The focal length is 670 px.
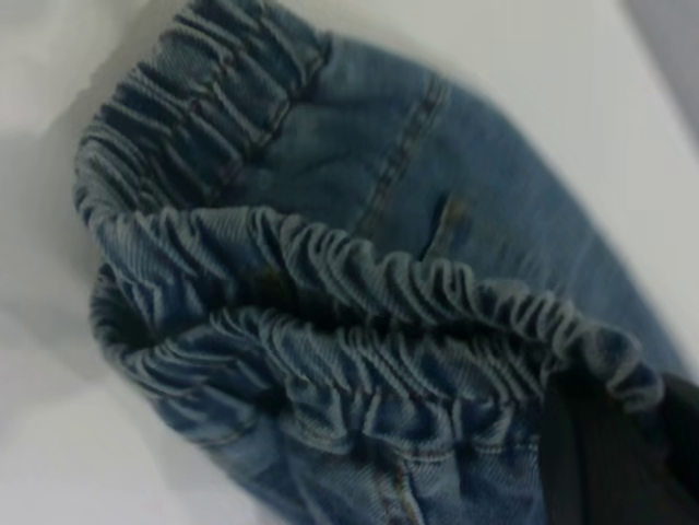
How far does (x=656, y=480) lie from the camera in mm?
93

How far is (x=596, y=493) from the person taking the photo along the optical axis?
88 mm

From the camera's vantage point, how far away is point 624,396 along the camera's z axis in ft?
0.38

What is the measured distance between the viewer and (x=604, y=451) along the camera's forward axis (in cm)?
9.9

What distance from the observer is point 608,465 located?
3.74 inches

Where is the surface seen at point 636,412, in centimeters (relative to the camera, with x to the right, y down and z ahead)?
(4.5, 2.3, 11.0)

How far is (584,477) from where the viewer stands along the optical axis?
94 mm

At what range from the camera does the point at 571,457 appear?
0.341 feet

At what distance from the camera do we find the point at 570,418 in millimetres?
109

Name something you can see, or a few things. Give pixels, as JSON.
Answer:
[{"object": "waistband", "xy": [360, 284]}]

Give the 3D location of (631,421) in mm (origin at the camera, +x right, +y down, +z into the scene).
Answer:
(44, 24, 107)
